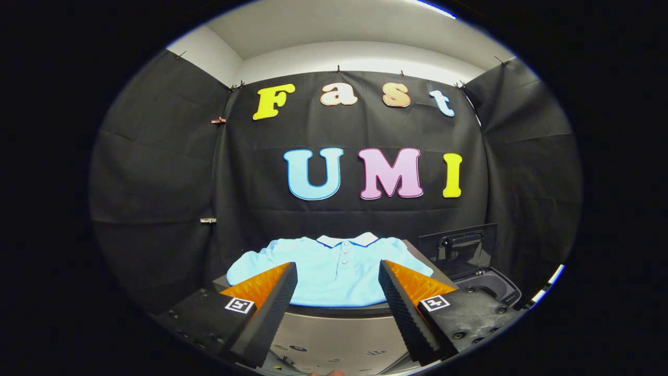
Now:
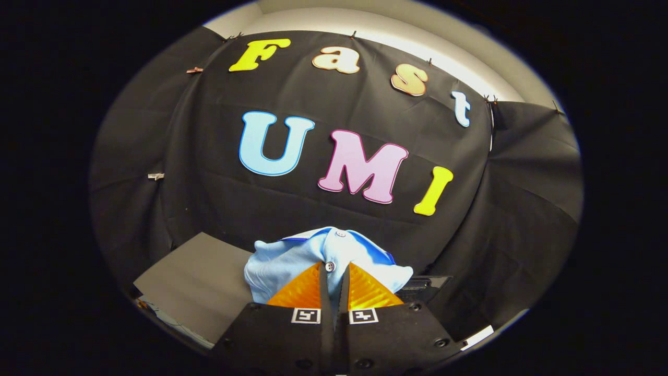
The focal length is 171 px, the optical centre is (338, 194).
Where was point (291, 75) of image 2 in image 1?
[309, 117]
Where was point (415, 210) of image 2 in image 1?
[444, 195]
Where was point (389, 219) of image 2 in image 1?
[426, 209]
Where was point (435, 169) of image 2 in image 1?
[445, 156]
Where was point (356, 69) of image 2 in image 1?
[355, 99]
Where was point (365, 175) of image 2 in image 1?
[394, 178]
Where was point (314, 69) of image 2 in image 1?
[325, 107]
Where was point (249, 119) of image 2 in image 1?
[290, 158]
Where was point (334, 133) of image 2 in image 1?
[360, 153]
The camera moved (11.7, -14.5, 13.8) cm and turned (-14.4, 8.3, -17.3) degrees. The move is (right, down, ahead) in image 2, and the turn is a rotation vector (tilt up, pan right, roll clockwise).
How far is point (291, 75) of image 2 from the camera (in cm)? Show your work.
Match in image 1: (309, 117)
Lens distortion: too large to triangulate
Depth ≈ 55.1 cm
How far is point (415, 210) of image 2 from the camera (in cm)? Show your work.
Match in image 1: (444, 195)
Lens distortion: too large to triangulate
Depth ≈ 81.8 cm
